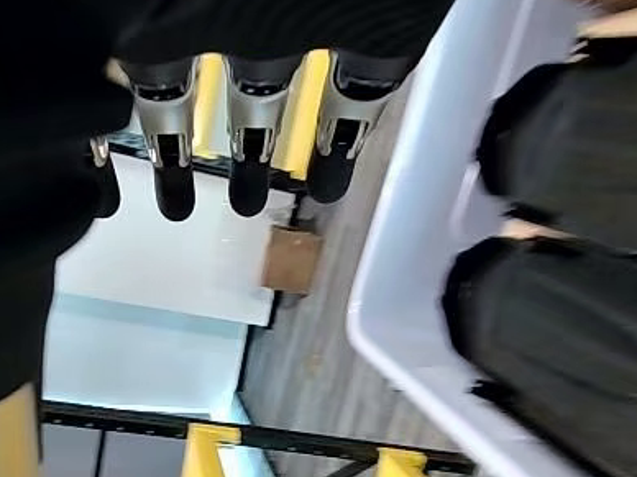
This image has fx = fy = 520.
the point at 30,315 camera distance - 0.059 m
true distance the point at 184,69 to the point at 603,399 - 0.340 m
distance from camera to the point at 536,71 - 0.484 m
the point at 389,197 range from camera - 0.555 m
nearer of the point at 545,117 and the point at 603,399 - The point at 603,399
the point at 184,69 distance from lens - 0.127 m
